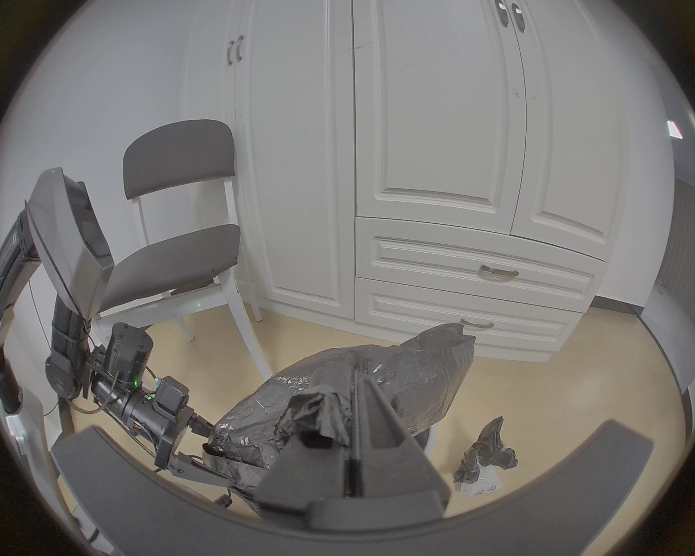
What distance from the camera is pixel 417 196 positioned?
1.341 feet

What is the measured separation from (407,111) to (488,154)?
20.1cm

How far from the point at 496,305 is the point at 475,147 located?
1.381 feet

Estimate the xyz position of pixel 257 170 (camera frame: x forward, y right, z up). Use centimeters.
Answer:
(50.3, -28.2, 33.6)

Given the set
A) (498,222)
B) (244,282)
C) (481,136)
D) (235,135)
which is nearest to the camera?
(481,136)

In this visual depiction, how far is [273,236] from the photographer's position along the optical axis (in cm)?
60.6

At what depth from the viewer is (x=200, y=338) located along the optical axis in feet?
2.121

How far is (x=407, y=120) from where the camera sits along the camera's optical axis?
0.330 metres

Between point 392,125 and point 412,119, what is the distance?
1.82 inches

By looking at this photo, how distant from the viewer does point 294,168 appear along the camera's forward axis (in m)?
0.466

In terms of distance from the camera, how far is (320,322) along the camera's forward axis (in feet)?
2.427

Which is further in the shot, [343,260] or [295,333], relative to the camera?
[295,333]

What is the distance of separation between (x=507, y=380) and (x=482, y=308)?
29.9cm

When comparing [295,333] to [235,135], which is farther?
[295,333]

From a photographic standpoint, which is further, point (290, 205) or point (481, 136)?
point (290, 205)

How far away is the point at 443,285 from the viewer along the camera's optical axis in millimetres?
489

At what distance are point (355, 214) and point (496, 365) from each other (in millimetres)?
707

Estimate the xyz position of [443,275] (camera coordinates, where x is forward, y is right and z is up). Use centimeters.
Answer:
(47.6, 25.8, 0.7)

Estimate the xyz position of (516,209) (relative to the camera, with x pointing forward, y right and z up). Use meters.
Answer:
(0.335, 0.396, 0.161)

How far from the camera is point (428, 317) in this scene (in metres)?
0.555

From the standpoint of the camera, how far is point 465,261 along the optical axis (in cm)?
43.4

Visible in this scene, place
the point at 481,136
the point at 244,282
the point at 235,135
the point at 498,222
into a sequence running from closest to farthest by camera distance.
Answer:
the point at 481,136
the point at 498,222
the point at 235,135
the point at 244,282

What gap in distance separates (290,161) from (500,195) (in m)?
0.541
